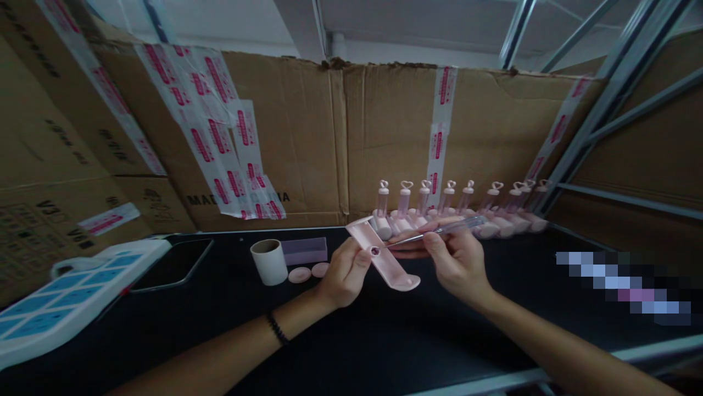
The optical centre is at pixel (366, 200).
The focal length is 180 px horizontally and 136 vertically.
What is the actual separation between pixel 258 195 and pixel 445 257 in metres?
0.46

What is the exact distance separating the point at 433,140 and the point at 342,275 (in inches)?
17.39

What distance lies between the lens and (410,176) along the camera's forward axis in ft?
1.63

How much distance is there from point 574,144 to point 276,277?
86.0 centimetres

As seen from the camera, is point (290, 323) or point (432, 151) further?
point (432, 151)

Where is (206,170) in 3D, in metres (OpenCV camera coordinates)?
(-0.363, -0.089, 0.405)

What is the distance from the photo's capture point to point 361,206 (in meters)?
0.52

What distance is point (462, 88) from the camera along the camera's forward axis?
1.288 feet

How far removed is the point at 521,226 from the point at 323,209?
554 millimetres

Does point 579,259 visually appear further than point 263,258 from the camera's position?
Yes

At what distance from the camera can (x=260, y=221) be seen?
49.7 cm

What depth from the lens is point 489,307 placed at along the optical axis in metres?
0.19

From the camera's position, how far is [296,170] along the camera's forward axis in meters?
0.43

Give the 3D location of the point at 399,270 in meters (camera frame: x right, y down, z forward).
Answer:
(0.045, 0.125, 0.240)

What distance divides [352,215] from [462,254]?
0.37 m

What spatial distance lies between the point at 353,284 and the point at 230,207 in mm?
431

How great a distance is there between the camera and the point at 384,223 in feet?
1.46

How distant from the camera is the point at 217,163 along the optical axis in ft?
1.31

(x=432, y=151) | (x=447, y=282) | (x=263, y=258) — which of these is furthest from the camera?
(x=432, y=151)

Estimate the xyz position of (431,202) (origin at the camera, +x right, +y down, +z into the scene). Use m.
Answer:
(0.200, 0.006, 0.554)

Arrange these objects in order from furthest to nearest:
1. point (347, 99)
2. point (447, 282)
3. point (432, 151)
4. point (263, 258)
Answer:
1. point (432, 151)
2. point (347, 99)
3. point (263, 258)
4. point (447, 282)

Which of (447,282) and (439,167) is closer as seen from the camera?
(447,282)

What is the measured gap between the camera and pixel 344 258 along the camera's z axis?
9.12 inches
